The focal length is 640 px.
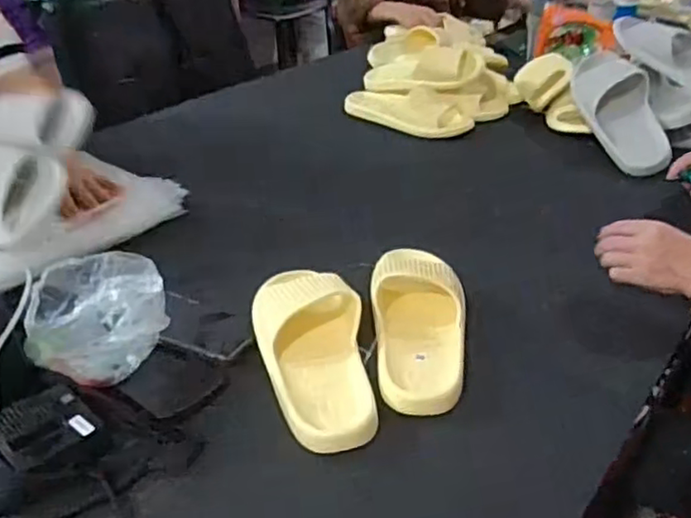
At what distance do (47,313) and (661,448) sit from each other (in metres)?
0.985

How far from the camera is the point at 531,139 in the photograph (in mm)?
1164

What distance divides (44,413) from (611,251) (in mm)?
614

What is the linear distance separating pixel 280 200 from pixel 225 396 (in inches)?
20.36

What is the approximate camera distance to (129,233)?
86.8 centimetres

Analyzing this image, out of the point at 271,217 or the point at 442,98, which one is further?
the point at 442,98

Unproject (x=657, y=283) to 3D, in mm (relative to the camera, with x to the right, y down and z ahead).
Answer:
(355, 28, 712)

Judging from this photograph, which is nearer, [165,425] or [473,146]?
[165,425]

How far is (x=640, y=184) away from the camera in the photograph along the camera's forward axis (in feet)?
3.137

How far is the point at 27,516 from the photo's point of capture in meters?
0.516

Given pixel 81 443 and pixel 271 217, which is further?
pixel 271 217

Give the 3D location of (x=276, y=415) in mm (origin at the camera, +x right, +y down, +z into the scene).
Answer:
(-65, 150, 621)

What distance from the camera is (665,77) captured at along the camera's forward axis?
1.167 m

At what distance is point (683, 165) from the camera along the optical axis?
0.939 meters

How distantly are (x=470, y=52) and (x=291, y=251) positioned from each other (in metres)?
0.575

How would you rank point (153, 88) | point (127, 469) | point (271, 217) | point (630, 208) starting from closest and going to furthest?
point (127, 469) → point (630, 208) → point (271, 217) → point (153, 88)

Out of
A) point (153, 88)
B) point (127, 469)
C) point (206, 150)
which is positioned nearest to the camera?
point (127, 469)

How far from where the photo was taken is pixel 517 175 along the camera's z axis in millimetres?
1077

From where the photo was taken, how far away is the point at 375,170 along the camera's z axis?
1166 mm

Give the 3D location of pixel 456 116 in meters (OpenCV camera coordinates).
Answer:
(0.214, -0.275, 1.228)

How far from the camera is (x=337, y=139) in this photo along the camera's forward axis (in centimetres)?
123.9

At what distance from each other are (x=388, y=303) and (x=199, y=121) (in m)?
0.706

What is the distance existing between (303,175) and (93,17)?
79.6 cm
